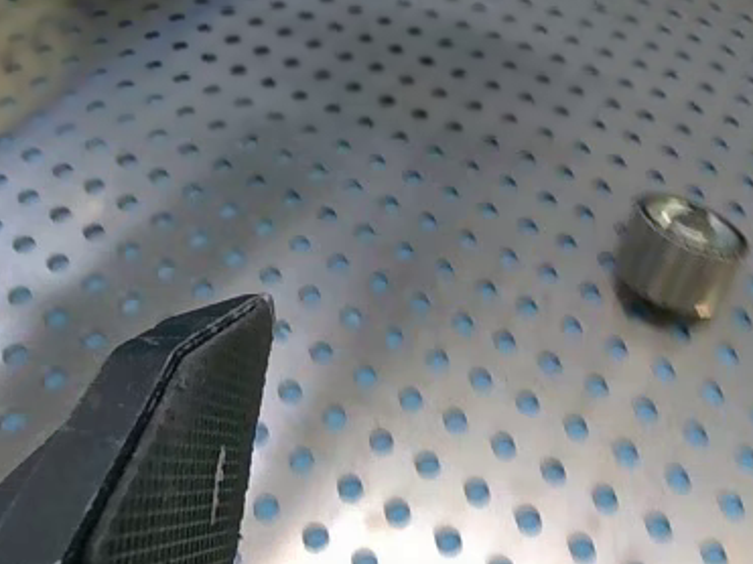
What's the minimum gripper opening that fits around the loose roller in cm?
4 centimetres.
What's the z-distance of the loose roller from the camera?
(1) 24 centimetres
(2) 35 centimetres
1
